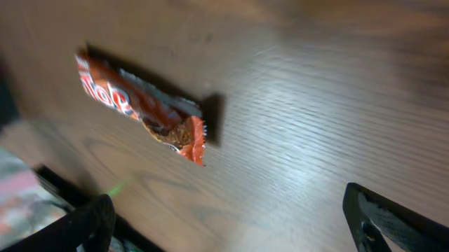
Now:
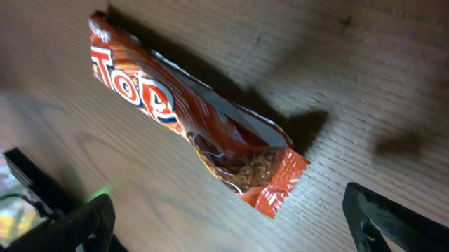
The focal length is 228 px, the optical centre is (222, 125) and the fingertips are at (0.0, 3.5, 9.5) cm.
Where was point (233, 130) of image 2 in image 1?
[173, 112]
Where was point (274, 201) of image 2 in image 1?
[200, 152]
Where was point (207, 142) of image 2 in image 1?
[151, 121]
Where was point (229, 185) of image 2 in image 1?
[168, 145]
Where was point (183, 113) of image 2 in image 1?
[135, 105]
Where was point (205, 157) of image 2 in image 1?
[149, 129]
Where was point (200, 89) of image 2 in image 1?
[150, 89]
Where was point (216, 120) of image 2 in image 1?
[161, 108]
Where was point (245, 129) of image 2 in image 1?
[180, 110]
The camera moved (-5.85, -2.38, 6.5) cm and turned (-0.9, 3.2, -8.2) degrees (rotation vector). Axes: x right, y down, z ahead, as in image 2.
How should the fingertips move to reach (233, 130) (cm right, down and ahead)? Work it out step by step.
Match in image 1: (173, 112)
Lens distortion: small
Corrected for the turn = (173, 112) rotated by (0.9, -3.2, 8.2) degrees = (162, 100)
Shift in x = 162 - 233 = -71 px
Pixels from centre = 162 - 222 = -60 px
Depth = (focal length * move right - pixels from centre * move ahead) / shift = (228 * (-5.85) - (-60) * 6.5) / (-71) = (-1333.8 - (-390)) / (-71) = -943.8 / (-71) = 13.3 cm
Right of the camera = (x - centre x) * depth / focal length = (233 - 222) * 13.3 / 228 = 0.6 cm
Down from the camera = (y - centre y) * depth / focal length = (130 - 125) * 13.3 / 228 = 0.3 cm
From the fingertips = (right, down, depth) - fingertips = (0.6, 0.3, 13.3) - (0.0, 3.5, 9.5) = (0.6, -3.2, 3.8) cm
Is that point where the fingertips would close? no
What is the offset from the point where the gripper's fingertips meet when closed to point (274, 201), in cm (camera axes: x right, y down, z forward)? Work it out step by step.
Match in image 1: (200, 152)
Lens distortion: small
Corrected for the turn = (200, 152) rotated by (0.9, -3.2, 8.2) degrees = (184, 144)
Shift in x = 184 - 274 = -90 px
Pixels from centre = 184 - 222 = -38 px
Depth = (focal length * move right - pixels from centre * move ahead) / shift = (228 * (-5.85) - (-38) * 6.5) / (-90) = (-1333.8 - (-247)) / (-90) = -1086.8 / (-90) = 12.1 cm
Right of the camera = (x - centre x) * depth / focal length = (274 - 222) * 12.1 / 228 = 2.8 cm
Down from the camera = (y - centre y) * depth / focal length = (201 - 125) * 12.1 / 228 = 4.0 cm
From the fingertips = (right, down, depth) - fingertips = (2.8, 4.0, 12.1) - (0.0, 3.5, 9.5) = (2.8, 0.5, 2.6) cm
Is that point where the fingertips would close? no
